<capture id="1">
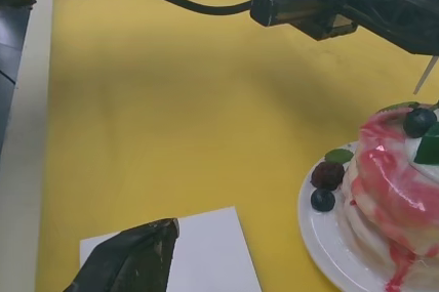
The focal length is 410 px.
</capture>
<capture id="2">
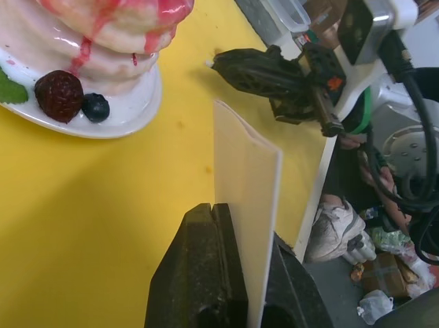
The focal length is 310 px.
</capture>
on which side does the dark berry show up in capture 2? Left.
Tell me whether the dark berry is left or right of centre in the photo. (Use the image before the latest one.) Right.
